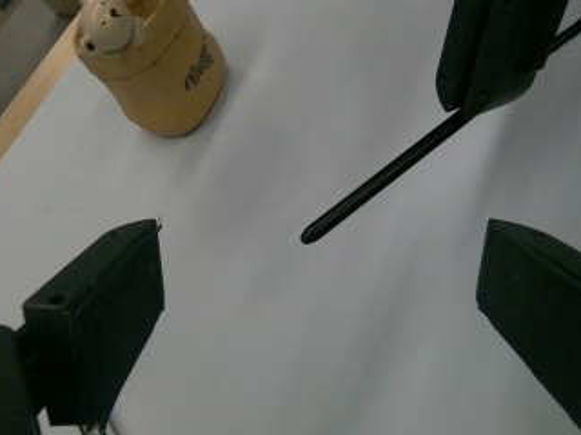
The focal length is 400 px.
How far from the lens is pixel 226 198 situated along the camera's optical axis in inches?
9.85

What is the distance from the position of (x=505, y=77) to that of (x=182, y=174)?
20.4 centimetres

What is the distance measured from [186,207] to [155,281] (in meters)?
0.171

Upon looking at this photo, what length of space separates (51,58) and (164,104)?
0.948ft

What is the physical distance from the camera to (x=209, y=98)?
10.85 inches

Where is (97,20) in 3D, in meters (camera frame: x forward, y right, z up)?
(0.200, -0.100, 0.102)

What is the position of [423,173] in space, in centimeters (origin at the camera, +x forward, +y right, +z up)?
(21.3, 7.1, 2.4)

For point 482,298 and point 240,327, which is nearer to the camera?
point 482,298

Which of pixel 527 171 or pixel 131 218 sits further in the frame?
pixel 131 218

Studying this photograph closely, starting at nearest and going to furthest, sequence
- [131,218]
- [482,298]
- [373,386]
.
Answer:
[482,298] < [373,386] < [131,218]

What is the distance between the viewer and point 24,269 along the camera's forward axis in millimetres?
284

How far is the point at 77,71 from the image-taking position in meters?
0.373

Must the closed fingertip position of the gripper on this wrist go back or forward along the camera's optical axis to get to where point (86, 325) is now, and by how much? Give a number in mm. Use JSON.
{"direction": "back", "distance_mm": 49}

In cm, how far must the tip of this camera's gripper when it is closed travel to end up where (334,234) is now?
10.3

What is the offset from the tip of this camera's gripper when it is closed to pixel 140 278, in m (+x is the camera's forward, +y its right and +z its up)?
(-0.029, -0.039, -0.006)

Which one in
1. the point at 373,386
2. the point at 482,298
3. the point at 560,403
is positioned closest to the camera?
the point at 560,403

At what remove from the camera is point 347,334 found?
19.1cm

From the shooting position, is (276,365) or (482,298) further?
(276,365)

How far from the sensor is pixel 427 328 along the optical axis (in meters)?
0.181

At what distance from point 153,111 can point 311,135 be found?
0.352 feet

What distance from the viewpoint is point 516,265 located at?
0.085 m

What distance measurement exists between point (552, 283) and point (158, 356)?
201 mm

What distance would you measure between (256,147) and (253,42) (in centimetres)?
10.1

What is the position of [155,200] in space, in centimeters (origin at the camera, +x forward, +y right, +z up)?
(27.0, -9.4, 1.2)

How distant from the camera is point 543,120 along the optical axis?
20.3 centimetres

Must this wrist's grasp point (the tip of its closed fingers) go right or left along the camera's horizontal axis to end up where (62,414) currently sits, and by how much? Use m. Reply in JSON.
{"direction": "left", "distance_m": 0.045}

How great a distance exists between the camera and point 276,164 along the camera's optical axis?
248mm
